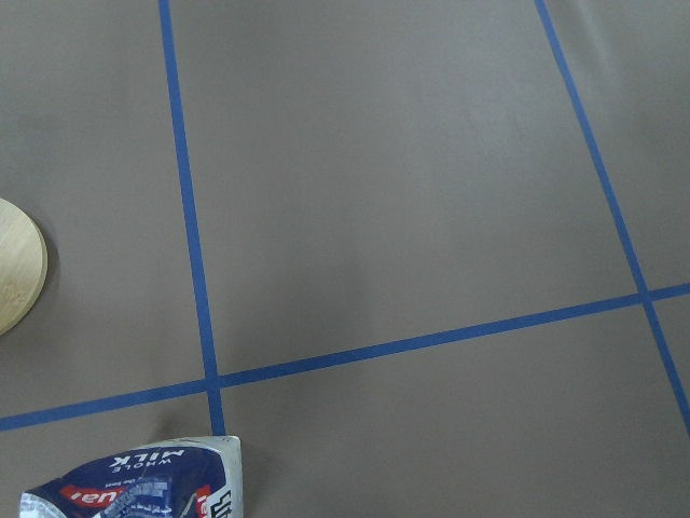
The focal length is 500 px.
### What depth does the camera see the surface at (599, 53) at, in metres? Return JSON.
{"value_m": 0.54}

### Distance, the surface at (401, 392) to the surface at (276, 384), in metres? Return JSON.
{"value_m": 0.10}

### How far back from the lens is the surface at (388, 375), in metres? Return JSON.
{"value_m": 0.42}

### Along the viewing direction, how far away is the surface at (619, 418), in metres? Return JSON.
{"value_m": 0.44}

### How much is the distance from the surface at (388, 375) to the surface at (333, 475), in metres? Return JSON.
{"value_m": 0.09}

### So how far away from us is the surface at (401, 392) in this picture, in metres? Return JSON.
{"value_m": 0.42}

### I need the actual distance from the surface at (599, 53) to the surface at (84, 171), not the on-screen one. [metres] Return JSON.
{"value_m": 0.54}

